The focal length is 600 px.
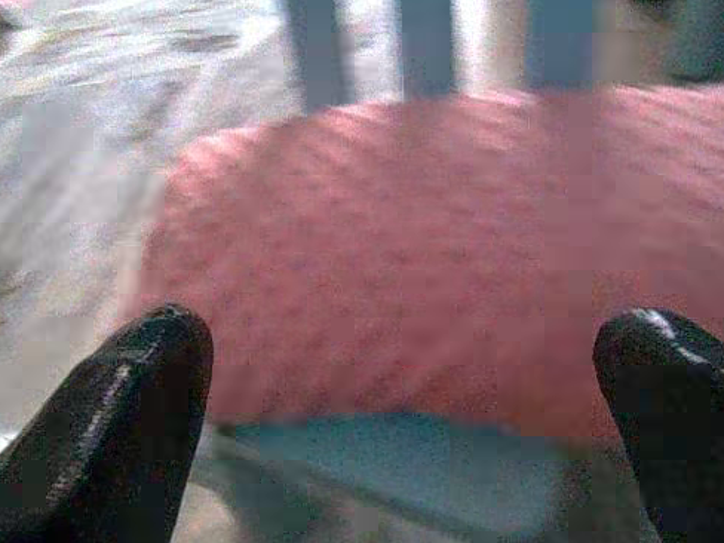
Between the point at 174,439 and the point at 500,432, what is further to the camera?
the point at 500,432

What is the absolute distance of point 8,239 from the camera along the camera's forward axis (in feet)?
3.70

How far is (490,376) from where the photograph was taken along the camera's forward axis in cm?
28.1

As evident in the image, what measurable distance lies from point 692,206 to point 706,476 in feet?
0.85

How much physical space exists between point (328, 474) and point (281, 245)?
133mm

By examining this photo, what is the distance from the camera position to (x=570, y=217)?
306 mm

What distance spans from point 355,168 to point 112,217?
0.85 metres

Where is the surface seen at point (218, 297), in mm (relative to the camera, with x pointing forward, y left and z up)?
(347, 83, -15)

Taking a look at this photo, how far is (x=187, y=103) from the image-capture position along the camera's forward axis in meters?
1.28

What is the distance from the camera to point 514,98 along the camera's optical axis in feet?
1.30

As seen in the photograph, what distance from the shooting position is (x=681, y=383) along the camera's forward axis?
3.13 inches

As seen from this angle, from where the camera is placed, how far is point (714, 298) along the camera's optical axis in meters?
0.27

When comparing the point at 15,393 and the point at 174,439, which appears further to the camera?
the point at 15,393

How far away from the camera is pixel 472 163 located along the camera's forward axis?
13.56 inches

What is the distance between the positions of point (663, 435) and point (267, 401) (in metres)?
0.26

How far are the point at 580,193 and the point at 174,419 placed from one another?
277 millimetres

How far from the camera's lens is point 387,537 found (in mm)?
614

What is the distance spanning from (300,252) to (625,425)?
0.835ft

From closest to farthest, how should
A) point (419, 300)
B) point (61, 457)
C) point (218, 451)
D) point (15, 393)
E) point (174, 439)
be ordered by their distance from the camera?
point (61, 457) → point (174, 439) → point (419, 300) → point (218, 451) → point (15, 393)

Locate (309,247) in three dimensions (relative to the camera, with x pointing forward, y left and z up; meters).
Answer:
(0.337, 0.029, 0.013)

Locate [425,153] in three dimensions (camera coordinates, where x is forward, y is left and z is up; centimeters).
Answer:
(36.0, -3.7, 6.9)

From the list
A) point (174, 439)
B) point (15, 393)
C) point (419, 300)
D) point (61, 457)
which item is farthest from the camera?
point (15, 393)
